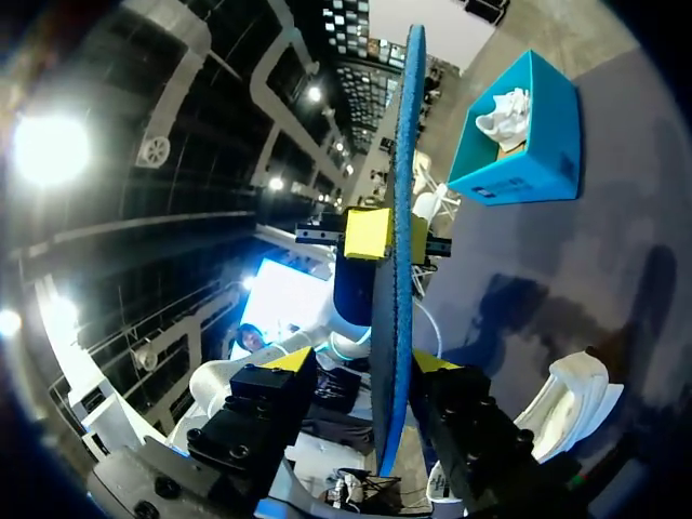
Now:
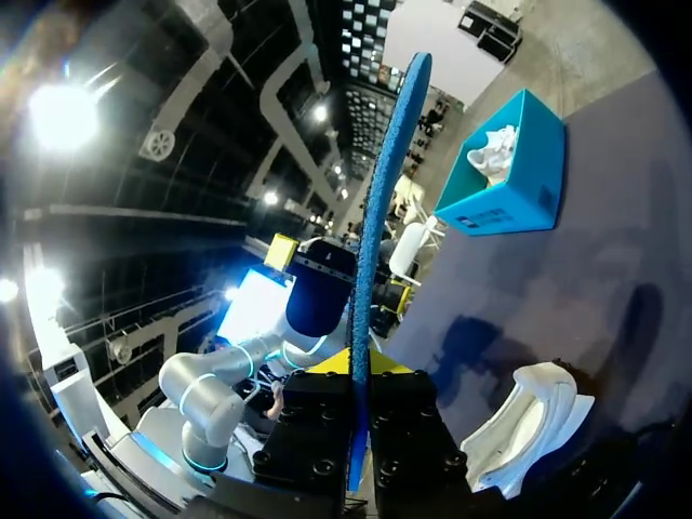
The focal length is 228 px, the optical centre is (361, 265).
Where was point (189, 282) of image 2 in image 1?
[206, 279]
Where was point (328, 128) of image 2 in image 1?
[324, 107]
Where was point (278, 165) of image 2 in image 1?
[279, 151]
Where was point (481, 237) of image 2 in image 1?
[499, 206]
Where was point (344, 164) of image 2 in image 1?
[345, 141]
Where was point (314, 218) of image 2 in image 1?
[322, 198]
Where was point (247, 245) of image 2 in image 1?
[258, 234]
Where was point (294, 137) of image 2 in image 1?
[291, 121]
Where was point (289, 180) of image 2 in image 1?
[292, 163]
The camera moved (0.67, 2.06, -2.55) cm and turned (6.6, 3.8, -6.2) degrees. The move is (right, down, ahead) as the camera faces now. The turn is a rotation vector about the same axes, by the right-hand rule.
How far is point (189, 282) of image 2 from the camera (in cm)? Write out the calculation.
In image 1: (206, 279)
Lens distortion: too large to triangulate
Depth by eye ≈ 471.9 cm
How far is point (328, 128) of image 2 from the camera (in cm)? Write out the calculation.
In image 1: (324, 107)
Lens distortion: too large to triangulate
Depth by eye ≈ 680.6 cm
